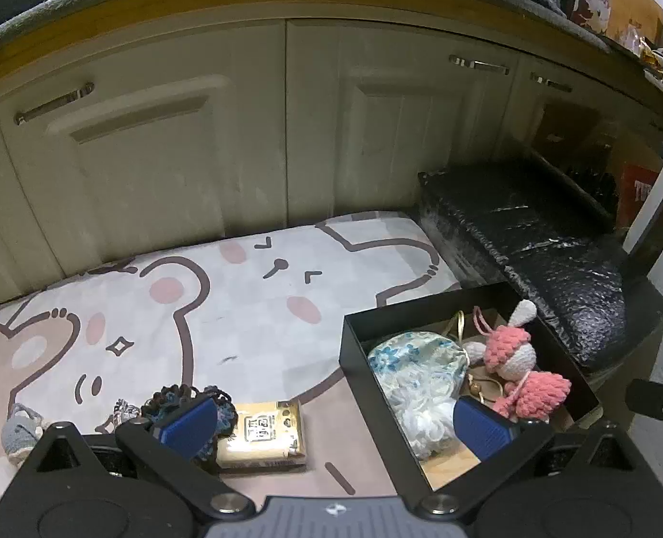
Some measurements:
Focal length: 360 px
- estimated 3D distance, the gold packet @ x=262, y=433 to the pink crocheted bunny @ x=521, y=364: 25 cm
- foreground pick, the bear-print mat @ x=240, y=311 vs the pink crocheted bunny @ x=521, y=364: the pink crocheted bunny
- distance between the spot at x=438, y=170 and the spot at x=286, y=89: 26 cm
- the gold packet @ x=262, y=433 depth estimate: 26 cm
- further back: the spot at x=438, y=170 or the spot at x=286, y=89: the spot at x=438, y=170
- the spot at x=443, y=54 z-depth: 40 cm
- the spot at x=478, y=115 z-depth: 49 cm
